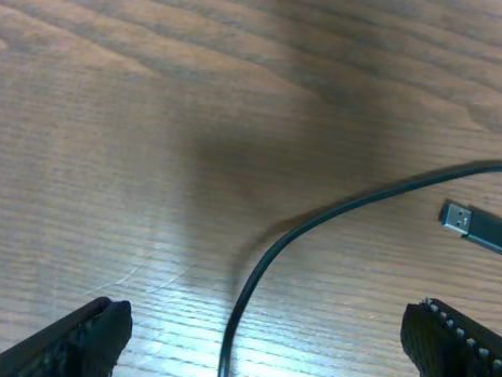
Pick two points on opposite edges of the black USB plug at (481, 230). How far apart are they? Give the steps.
Real span ≈ 1.6 cm
Edge pixels: (476, 242), (488, 214)
Span in the image = √((488 - 476)² + (242 - 214)²) = 30 px
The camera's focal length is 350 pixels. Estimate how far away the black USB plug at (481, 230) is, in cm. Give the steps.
Depth = focal length · real span / span in the image = 350 · 1.6 / 30 = 18.7 cm
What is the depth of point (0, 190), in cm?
17.0
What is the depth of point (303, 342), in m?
0.172
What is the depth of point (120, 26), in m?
0.178
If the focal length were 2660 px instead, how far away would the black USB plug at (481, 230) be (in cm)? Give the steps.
Depth = focal length · real span / span in the image = 2660 · 1.6 / 30 = 141.9 cm
